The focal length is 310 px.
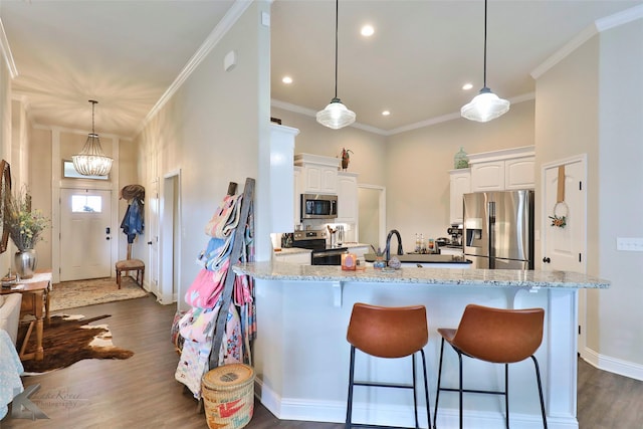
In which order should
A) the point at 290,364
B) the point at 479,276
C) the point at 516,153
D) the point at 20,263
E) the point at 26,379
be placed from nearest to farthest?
the point at 479,276 → the point at 290,364 → the point at 26,379 → the point at 20,263 → the point at 516,153

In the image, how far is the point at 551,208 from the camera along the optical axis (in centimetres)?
368

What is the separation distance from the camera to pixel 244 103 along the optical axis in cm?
265

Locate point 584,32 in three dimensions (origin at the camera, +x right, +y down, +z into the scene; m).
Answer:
(2.63, -1.82, 3.12)

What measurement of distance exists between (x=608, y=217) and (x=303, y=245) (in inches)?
143

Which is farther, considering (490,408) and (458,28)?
(458,28)

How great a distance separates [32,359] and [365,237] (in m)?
5.94

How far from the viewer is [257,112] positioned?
2.45 metres

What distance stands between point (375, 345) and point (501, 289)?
0.96 meters

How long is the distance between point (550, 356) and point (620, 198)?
6.40 feet

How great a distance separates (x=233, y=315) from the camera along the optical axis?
7.88ft

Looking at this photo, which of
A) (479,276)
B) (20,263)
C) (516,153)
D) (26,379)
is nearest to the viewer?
(479,276)

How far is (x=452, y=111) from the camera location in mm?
5441

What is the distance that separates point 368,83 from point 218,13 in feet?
7.20

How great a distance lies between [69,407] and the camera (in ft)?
7.70

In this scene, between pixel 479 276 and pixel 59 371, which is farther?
pixel 59 371

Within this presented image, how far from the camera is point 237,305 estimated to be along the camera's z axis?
8.14ft

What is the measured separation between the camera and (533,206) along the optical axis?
4.25 m

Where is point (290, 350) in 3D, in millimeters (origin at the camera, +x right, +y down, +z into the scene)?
(-217, 959, 2209)

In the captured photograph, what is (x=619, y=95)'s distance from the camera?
116 inches

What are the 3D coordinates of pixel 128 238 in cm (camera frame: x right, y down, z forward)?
(-403, 50, 650)

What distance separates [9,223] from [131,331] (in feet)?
5.80

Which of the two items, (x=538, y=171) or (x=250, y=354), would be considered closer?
(x=250, y=354)
